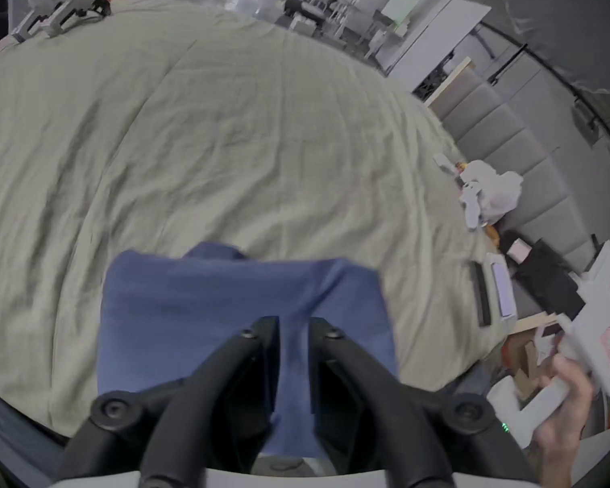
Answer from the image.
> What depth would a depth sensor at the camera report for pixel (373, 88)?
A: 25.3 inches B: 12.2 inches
A: 25.3 inches
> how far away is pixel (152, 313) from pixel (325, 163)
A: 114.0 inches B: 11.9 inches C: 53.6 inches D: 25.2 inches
B: 11.9 inches
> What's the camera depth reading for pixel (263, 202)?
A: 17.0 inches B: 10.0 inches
B: 10.0 inches
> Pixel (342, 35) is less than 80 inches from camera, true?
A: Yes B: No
B: No
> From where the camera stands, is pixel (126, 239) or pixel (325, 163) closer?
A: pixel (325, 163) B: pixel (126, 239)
B: pixel (126, 239)
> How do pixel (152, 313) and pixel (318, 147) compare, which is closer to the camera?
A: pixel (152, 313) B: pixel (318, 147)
A: pixel (152, 313)
